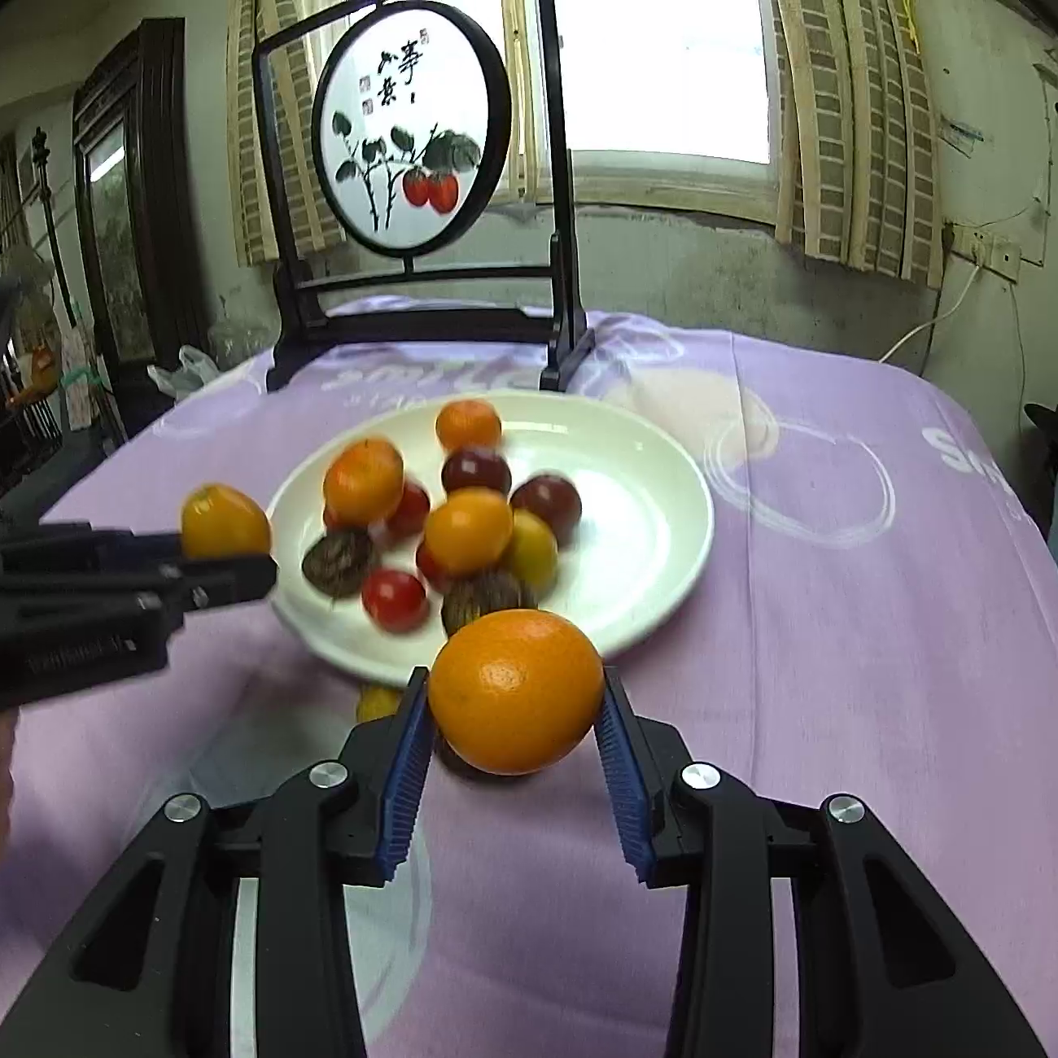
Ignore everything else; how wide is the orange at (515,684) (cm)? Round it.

Close to 4 centimeters.

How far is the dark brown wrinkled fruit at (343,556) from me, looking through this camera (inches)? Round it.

Somewhere near 10 inches.

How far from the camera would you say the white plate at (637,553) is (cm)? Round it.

I'd say 27 centimeters.

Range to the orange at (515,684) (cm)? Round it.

I'd say 10 centimeters.

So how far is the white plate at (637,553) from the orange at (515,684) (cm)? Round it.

Estimated: 18 centimeters.

